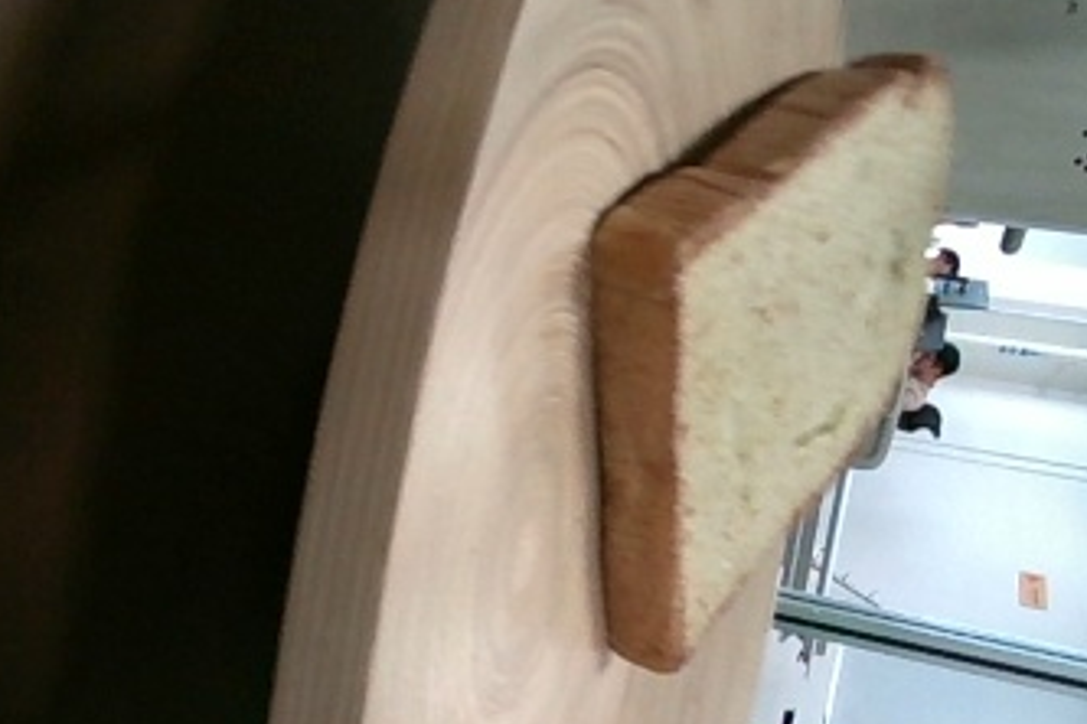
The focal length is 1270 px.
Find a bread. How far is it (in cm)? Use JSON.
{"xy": [762, 269], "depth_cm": 21.2}
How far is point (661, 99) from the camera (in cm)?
20.7
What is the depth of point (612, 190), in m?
0.201
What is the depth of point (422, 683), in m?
0.184
